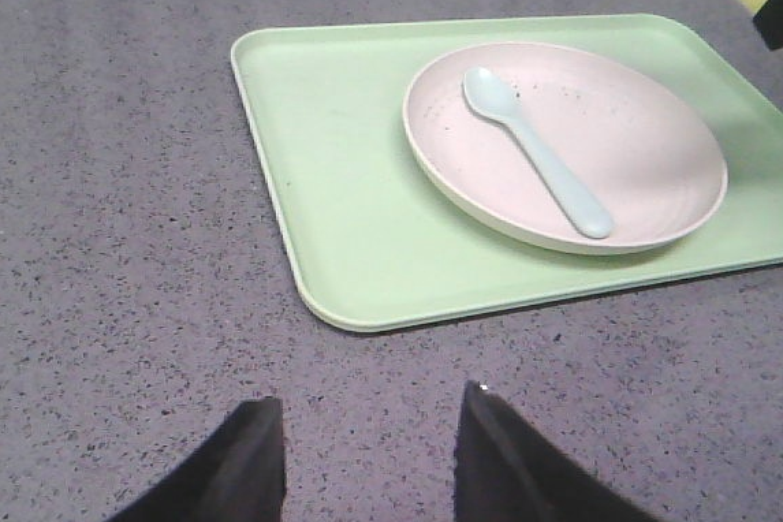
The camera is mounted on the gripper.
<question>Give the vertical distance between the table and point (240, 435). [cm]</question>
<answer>17.3 cm</answer>
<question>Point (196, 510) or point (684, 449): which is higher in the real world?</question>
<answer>Point (196, 510)</answer>
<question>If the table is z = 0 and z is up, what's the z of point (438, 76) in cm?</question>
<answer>2.1 cm</answer>
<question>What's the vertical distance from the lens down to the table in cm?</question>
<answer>26.6 cm</answer>
